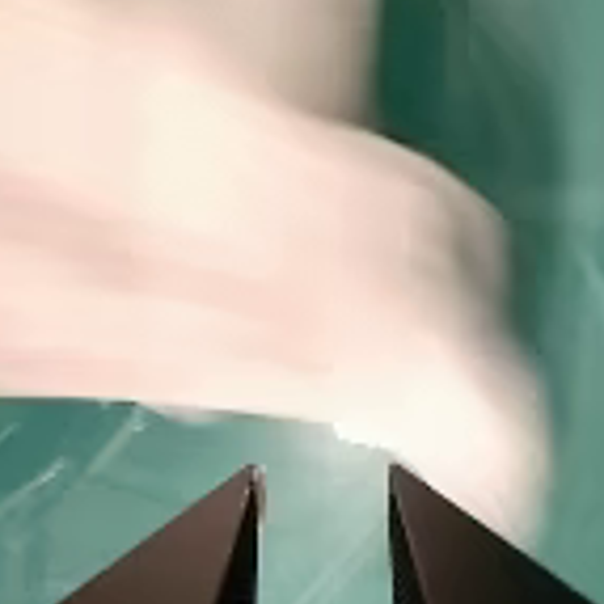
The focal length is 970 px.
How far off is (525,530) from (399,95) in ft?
0.458

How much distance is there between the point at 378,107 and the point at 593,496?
135 millimetres

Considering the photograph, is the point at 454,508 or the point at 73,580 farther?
the point at 73,580

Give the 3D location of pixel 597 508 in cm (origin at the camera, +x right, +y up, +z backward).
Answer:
(9.0, -6.3, -29.5)

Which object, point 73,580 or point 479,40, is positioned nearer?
point 479,40

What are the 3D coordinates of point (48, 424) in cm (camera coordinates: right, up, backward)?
(-9.8, -4.7, -36.9)

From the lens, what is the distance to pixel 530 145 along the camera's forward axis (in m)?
0.280

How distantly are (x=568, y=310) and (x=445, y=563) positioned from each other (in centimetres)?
16.6

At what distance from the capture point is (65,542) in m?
0.381

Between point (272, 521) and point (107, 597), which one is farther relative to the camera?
point (272, 521)

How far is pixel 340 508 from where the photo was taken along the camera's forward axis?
0.328 metres

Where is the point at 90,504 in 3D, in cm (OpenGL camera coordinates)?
(-8.2, -7.9, -37.1)

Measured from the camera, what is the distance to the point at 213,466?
344 mm

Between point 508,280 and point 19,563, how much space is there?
23.6cm

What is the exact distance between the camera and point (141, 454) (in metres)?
0.355

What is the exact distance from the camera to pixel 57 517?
379mm

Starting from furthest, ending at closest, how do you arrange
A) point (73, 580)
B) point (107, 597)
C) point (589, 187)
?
1. point (73, 580)
2. point (589, 187)
3. point (107, 597)

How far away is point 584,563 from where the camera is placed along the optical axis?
0.300 metres

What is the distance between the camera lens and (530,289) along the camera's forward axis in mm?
288

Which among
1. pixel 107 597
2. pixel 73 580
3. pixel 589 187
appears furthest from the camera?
pixel 73 580

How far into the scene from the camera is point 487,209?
285 millimetres

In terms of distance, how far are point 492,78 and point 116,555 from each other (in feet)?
0.739
